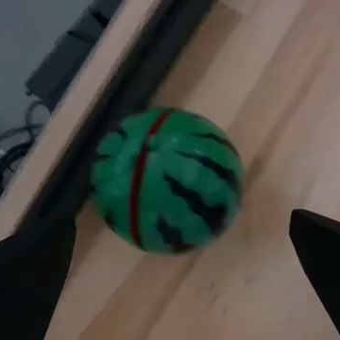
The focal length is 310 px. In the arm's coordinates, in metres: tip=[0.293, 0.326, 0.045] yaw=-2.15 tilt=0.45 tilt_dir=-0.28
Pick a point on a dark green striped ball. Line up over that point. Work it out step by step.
Dark green striped ball: at (167, 180)
Where the gripper would land: (186, 226)
Gap right in the picture: about -0.005 m
Gap up in the picture: about 0.016 m
Picture right, in the arm's axes = (cos(yaw), sin(yaw)) = (cos(-2.15), sin(-2.15)) = (-0.547, -0.837)
Picture up, in the arm's axes = (-sin(yaw), cos(yaw)) = (0.837, -0.547)
Move = gap right * picture right + gap up * picture up = -0.005 * (-0.547, -0.837) + 0.016 * (0.837, -0.547) = (0.016, -0.005) m
Target = tip + move = (0.293, 0.326) + (0.016, -0.005) = (0.309, 0.321) m
Distance to move = sqrt(0.016^2 + (-0.005)^2) = 0.017 m
Lined up before moving (within 0.02 m)? 0.017 < 0.02, so yes
